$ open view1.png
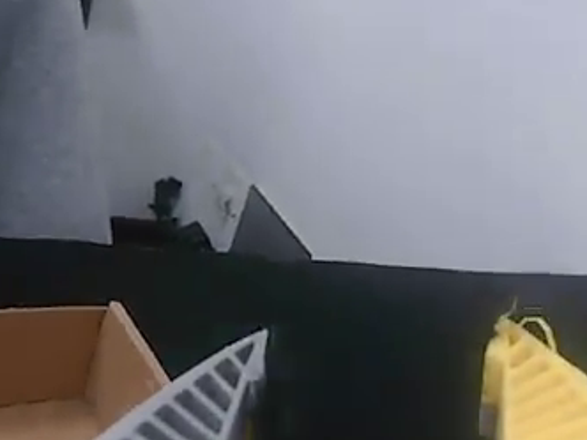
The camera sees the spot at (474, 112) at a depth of 39.6 in.
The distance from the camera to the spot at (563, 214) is 35.7 in.
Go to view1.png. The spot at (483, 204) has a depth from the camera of 39.5 in.
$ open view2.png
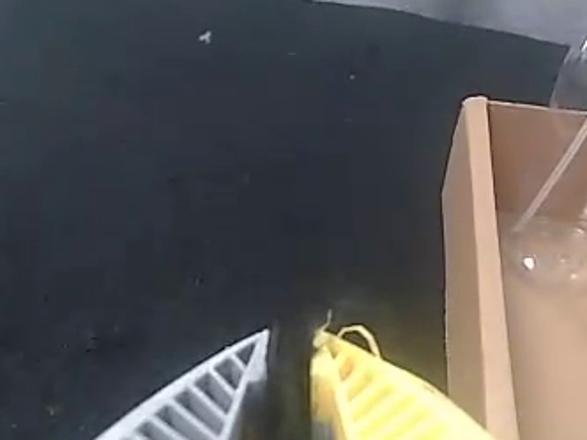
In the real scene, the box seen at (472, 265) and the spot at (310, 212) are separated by 3.9 in, point to point.
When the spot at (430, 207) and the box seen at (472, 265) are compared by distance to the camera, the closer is the box seen at (472, 265).
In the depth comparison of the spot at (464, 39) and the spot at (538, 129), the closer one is the spot at (538, 129).
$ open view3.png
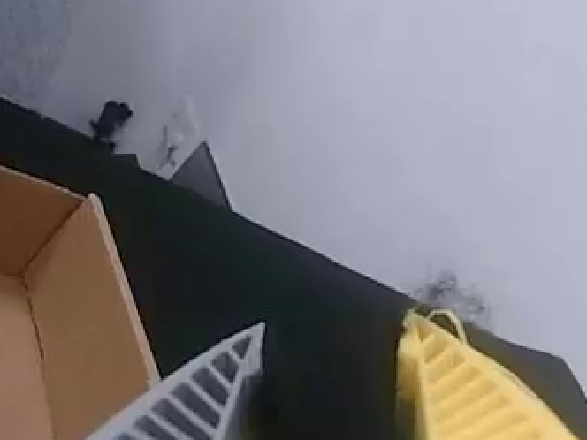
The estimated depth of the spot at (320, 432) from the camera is 17.8 in.
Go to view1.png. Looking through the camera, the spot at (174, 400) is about 4.3 in away.
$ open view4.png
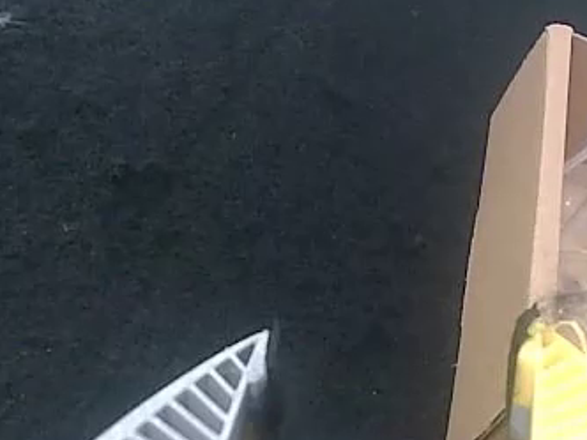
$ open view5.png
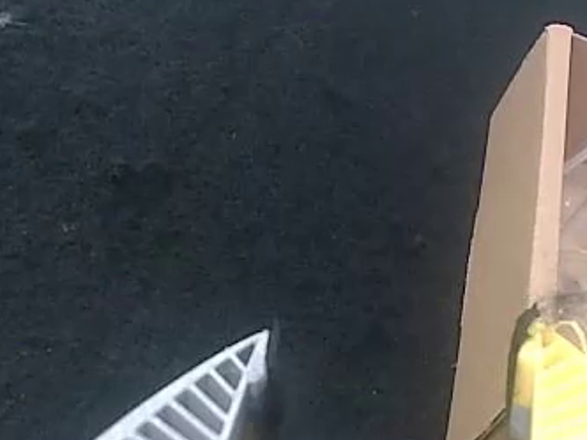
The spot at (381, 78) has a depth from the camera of 12.9 in.
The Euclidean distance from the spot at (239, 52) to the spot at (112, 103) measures 2.3 in.
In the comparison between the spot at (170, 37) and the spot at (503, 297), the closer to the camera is the spot at (503, 297).
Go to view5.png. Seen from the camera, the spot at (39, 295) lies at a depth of 9.0 in.
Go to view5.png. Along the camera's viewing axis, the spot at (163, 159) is 10.7 in out.
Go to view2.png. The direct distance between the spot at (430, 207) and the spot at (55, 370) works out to 6.4 in.
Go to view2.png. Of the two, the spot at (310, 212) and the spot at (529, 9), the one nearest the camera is the spot at (310, 212).
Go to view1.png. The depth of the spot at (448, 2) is 40.7 in.
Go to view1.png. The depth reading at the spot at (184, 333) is 19.0 in.
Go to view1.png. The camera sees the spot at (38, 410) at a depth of 15.1 in.
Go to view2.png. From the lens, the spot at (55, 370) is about 10.5 in away.
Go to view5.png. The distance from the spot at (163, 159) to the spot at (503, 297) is 4.9 in.
